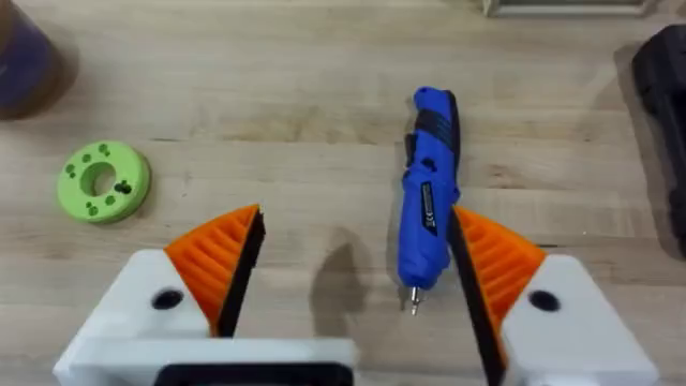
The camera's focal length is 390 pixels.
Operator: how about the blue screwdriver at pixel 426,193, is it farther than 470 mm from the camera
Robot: Nope.
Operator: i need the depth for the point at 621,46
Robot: Roughly 448 mm.
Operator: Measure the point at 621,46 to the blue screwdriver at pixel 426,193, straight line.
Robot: Roughly 304 mm.
